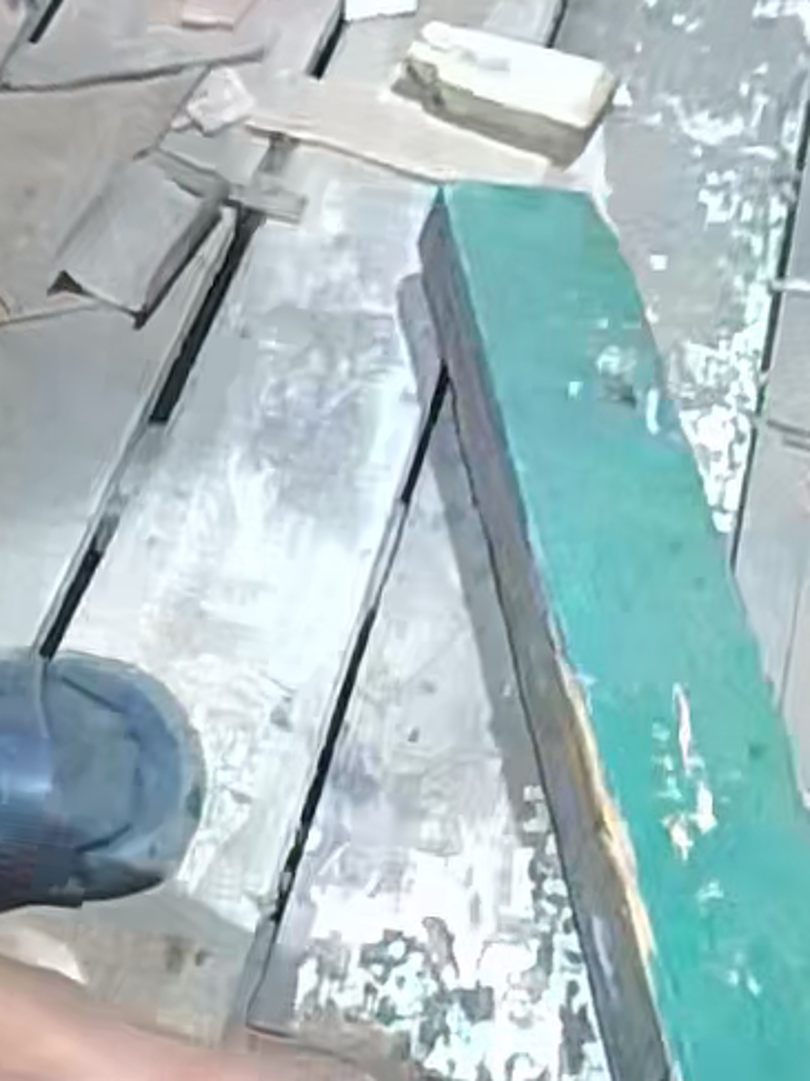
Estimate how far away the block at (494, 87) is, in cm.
84.4
